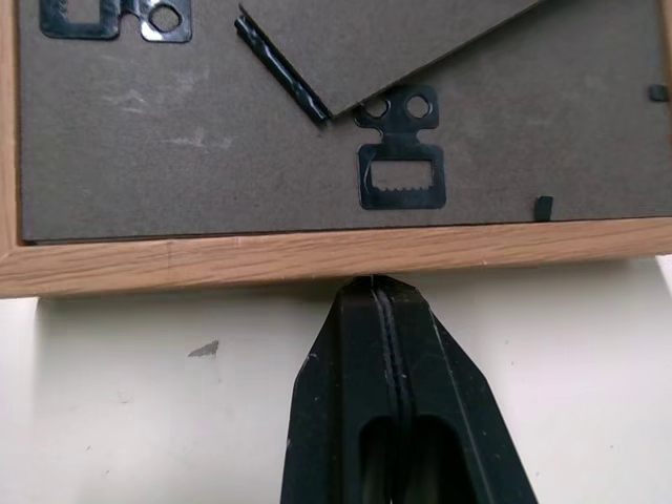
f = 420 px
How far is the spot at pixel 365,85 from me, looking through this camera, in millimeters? 93 millimeters
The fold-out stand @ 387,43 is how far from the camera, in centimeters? 9.5 centimeters
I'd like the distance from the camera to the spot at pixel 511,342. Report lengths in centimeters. 11.2 centimeters
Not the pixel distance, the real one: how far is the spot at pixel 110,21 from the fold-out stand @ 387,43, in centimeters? 6.1 centimeters
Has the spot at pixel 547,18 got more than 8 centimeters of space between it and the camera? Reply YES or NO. YES
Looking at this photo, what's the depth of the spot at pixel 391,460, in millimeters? 60 millimeters
